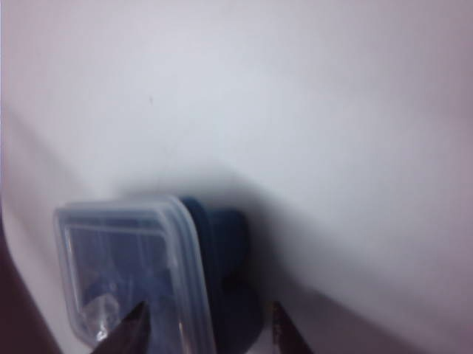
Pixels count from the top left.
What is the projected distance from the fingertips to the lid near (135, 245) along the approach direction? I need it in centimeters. Approx. 2.1 cm
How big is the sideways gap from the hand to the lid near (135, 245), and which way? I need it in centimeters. Left 2.7 cm
